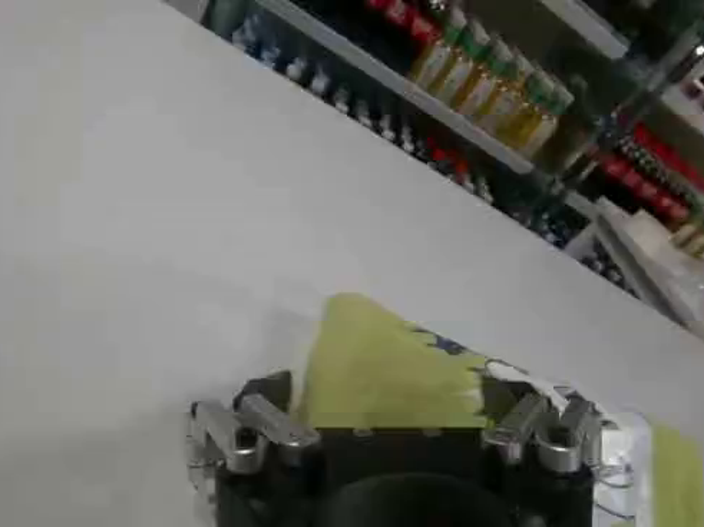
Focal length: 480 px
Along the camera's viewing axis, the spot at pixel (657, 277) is 95.1 cm out.
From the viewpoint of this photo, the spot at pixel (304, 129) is 46.8 cm away.
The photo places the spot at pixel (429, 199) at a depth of 51.1 cm.
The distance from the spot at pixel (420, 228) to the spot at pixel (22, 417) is 34.7 cm.
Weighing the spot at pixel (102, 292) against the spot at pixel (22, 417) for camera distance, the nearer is the spot at pixel (22, 417).
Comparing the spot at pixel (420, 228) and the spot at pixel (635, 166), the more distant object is the spot at pixel (635, 166).
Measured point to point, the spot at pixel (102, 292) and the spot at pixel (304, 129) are 30.2 cm apart.
